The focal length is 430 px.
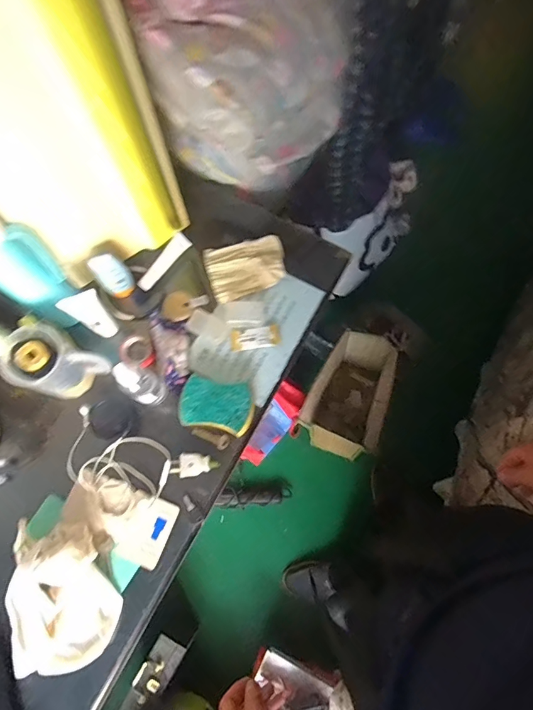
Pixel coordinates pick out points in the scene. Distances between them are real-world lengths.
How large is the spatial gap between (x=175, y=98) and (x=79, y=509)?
552 mm

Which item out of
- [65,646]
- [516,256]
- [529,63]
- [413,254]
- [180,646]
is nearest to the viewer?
[65,646]

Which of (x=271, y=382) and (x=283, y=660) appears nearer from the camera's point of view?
(x=271, y=382)

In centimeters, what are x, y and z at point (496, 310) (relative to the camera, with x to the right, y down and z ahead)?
(98.6, -18.8, 183.4)

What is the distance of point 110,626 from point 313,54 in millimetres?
761

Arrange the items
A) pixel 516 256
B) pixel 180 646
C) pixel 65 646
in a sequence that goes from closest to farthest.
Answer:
pixel 65 646 → pixel 180 646 → pixel 516 256

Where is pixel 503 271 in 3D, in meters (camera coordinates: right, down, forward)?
(0.951, -0.333, 1.725)

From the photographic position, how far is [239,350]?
660 millimetres

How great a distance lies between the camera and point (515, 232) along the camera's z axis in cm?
158.9

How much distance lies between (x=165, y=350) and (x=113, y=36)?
0.372 m

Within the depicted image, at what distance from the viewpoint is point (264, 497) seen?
4.434 feet

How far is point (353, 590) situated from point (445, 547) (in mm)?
295

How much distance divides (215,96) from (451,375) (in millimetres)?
1266

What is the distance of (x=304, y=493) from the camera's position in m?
1.356

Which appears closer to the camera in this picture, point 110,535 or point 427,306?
point 110,535

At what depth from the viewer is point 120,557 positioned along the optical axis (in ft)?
1.915

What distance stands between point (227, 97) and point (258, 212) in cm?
33.1

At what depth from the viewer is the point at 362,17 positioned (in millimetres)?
529

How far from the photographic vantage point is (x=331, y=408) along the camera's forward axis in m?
1.396

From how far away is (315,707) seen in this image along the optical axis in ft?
3.321

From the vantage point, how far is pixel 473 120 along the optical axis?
4.787 ft

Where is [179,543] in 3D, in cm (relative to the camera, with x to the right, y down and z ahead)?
(-12.4, 26.9, 60.4)

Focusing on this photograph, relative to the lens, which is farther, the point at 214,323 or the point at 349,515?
the point at 349,515
